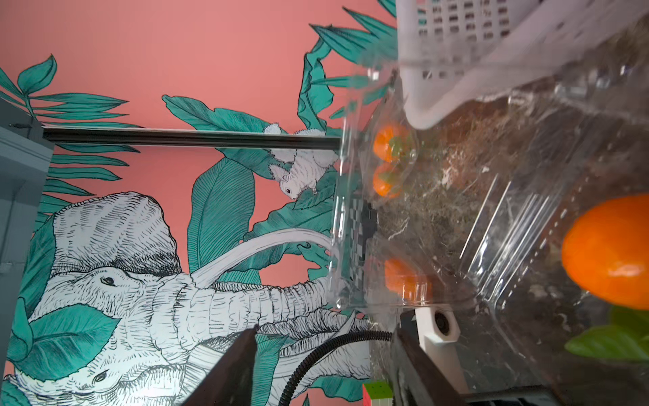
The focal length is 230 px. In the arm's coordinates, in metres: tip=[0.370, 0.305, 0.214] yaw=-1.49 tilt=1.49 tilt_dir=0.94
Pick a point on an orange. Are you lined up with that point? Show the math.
Orange: at (382, 182)
Where the gripper would land if lowered straight down: right of the image
Error right in the image ~ -0.260 m
Error up in the image ~ 0.166 m
Image right, in the arm's axes = (cos(yaw), sin(yaw)) = (cos(-1.49), sin(-1.49)) = (0.081, -0.997)
Image up, in the arm's axes = (-sin(yaw), cos(yaw)) = (0.997, 0.081)
Move = error right * image right + error up * image up = -0.260 * (0.081, -0.997) + 0.166 * (0.997, 0.081) = (0.144, 0.273) m
Target = tip + move = (0.370, 0.305) + (0.144, 0.273) = (0.514, 0.578) m
Length of the move = sqrt(0.144**2 + 0.273**2) = 0.309 m
Lined up (within 0.02 m)? 0.309 >= 0.02, so no
